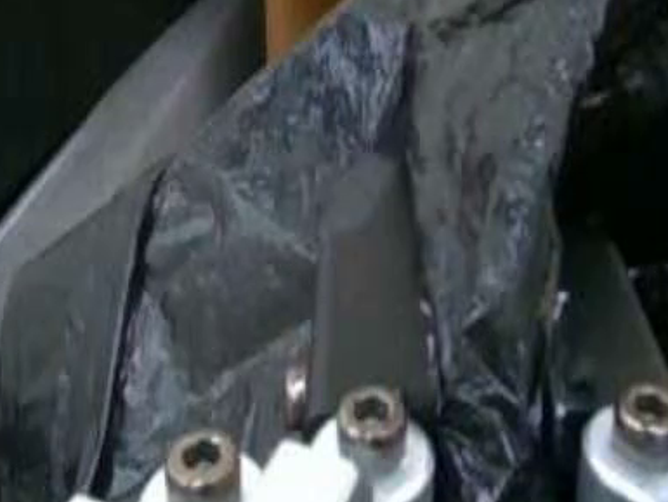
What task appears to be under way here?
It looks like the gripper is handling or pressing into some dark, crumpled, plastic-like material, though the exact task isn't clear.
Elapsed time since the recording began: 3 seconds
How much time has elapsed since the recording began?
3 seconds
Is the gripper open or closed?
It appears to be at least partly open, since the dark finger-like strips are spread apart, though the blur makes it hard to be certain.
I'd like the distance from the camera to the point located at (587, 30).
11.7 centimeters
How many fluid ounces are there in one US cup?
There are 8 US fluid ounces in one US cup.
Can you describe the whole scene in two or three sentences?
This is a blurry close-up of dark, glossy, crumpled material that looks like plastic film, with smooth dark grey strips among it. Along the bottom edge are light-coloured rounded parts topped with metal socket-head screws. The background is mostly black, with a bit of orange-brown at the top.
